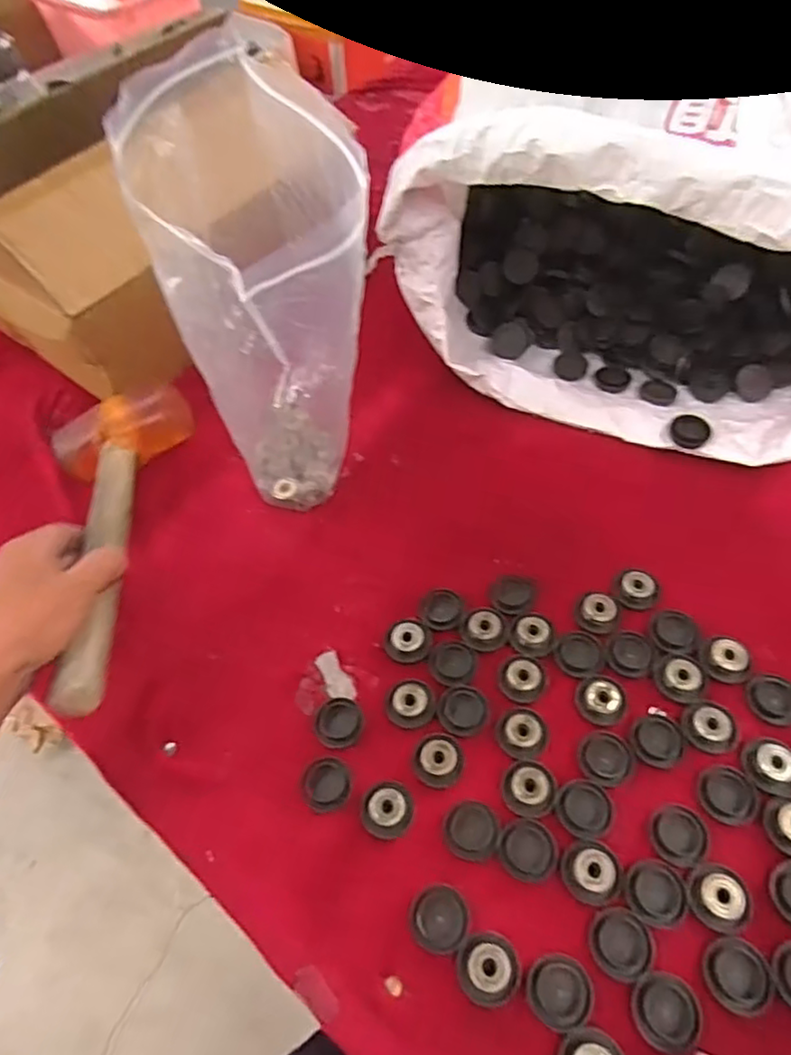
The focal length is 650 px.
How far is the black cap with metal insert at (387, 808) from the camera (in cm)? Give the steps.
Edge pixels: (387, 782), (387, 841)
Real span ~ 3.6 cm
Span in pixels = 841 - 782 = 59 px
Depth = focal length * real span / span in pixels = 650 * 3.6 / 59 = 39.7 cm
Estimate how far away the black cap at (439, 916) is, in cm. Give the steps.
Edge pixels: (439, 885), (439, 955)
Real span ~ 3.9 cm
Span in pixels = 955 - 885 = 70 px
Depth = focal length * real span / span in pixels = 650 * 3.9 / 70 = 36.2 cm
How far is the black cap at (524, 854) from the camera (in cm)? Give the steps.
Edge pixels: (527, 819), (527, 882)
Real span ~ 3.6 cm
Span in pixels = 882 - 819 = 63 px
Depth = focal length * real span / span in pixels = 650 * 3.6 / 63 = 37.1 cm
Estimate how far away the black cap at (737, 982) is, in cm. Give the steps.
Edge pixels: (737, 937), (737, 1016)
Real span ~ 4.1 cm
Span in pixels = 1016 - 937 = 79 px
Depth = focal length * real span / span in pixels = 650 * 4.1 / 79 = 33.7 cm
